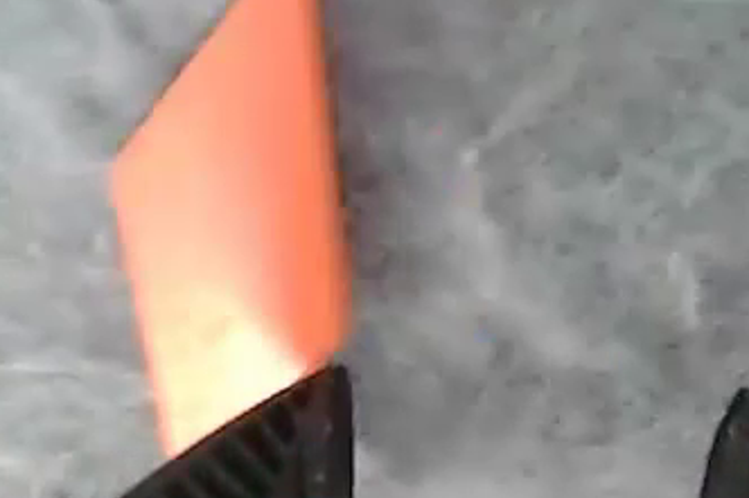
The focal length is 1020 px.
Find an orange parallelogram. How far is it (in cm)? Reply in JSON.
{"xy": [238, 210], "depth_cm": 12.4}
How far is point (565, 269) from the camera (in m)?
0.126
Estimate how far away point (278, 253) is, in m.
0.125
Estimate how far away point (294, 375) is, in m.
0.128
